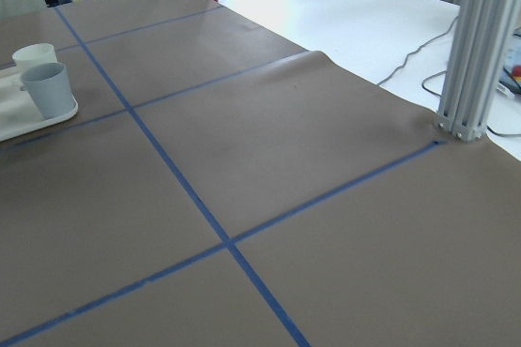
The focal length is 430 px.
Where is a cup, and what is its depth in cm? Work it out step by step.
Location: (46, 82)
Edge pixels: (40, 64), (56, 116)
Size in the image = √((56 − 40)² + (116 − 64)²) = 54 px
Physical size ≈ 9.5 cm
Depth = focal length × physical size ÷ size in the image = 430 × 9.5 ÷ 54 = 75.6 cm
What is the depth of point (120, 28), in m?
1.15
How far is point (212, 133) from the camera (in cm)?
70.6
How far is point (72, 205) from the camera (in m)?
0.60
